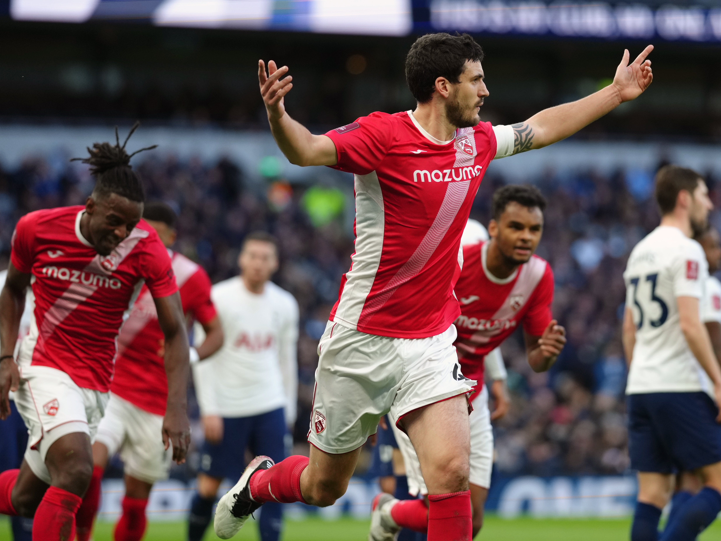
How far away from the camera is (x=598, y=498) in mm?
25048

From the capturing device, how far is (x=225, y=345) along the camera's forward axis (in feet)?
54.7

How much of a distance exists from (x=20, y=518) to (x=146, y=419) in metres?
2.01

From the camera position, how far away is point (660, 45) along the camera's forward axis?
40.3 metres

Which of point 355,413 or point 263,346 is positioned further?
point 263,346

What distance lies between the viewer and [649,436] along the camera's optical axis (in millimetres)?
12358

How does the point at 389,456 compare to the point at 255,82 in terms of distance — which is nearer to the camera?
the point at 389,456

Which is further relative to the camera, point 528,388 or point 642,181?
point 642,181

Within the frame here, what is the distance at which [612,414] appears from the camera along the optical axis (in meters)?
30.0

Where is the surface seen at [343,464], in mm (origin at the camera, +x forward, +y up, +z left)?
(9047, -979, 88)

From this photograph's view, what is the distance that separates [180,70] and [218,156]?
6.06 m

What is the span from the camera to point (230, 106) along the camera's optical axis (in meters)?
46.0

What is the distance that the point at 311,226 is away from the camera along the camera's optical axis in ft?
126

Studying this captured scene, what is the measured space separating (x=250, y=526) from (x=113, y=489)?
210 centimetres

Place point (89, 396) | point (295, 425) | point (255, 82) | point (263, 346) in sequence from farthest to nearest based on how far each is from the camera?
point (255, 82), point (295, 425), point (263, 346), point (89, 396)

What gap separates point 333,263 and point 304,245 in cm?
88

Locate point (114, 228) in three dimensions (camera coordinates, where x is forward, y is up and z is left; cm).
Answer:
(1012, 24, 139)

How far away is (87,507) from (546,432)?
687 inches

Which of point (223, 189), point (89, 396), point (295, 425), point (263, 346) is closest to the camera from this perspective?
point (89, 396)

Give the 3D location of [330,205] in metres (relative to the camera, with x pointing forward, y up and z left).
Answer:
(41.97, 1.51, 0.71)

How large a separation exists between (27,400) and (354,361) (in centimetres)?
246

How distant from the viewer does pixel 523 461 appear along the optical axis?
28.0m

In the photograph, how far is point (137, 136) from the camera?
41.2 m
